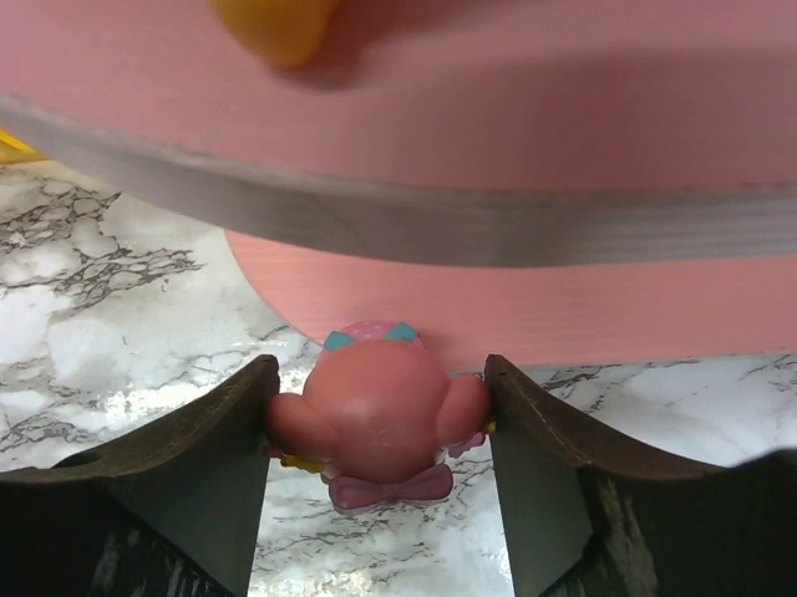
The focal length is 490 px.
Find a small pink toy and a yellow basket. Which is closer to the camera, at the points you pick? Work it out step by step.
Small pink toy: at (375, 422), depth ≈ 12.1 cm
Yellow basket: at (15, 152), depth ≈ 22.9 cm
Compare the depths: 12.1 < 22.9
Closer: small pink toy
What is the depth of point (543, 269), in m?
0.198
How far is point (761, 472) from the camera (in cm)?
3.9
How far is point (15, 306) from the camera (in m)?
0.228
